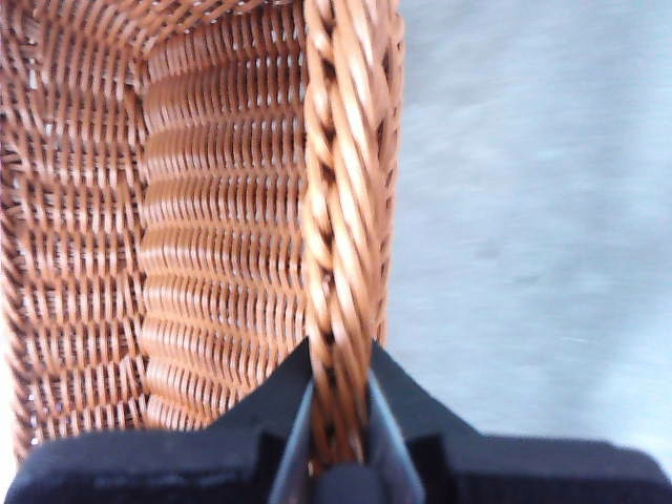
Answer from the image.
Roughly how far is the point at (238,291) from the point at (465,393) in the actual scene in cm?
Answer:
15.9
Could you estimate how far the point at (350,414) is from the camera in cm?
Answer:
9.4
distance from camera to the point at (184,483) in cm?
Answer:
5.4
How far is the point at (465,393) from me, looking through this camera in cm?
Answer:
27.1
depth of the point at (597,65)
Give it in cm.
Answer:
25.5
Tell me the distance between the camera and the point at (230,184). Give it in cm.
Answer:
17.7
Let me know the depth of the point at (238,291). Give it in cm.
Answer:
17.5
